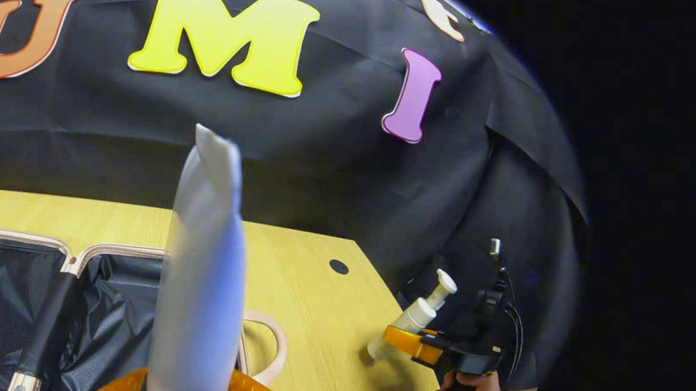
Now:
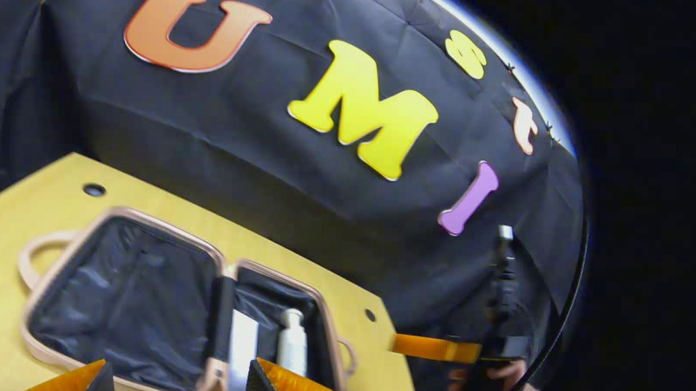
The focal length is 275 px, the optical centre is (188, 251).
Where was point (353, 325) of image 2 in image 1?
[308, 285]
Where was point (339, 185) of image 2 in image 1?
[229, 123]
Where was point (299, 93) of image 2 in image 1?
[135, 44]
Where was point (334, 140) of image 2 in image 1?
[197, 76]
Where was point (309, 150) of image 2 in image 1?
[173, 97]
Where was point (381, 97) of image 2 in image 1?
[233, 13]
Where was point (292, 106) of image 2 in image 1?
[132, 59]
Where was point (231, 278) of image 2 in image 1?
[72, 273]
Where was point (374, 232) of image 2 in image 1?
[305, 167]
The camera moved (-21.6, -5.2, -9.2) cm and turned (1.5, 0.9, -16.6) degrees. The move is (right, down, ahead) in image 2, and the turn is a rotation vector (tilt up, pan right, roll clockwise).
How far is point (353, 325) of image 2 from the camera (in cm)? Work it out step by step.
Same point in image 1: (308, 285)
Lens distortion: too large to triangulate
Depth ≈ 56.8 cm
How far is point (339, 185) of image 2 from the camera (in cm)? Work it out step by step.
Same point in image 1: (229, 123)
Lens distortion: too large to triangulate
Depth ≈ 56.3 cm
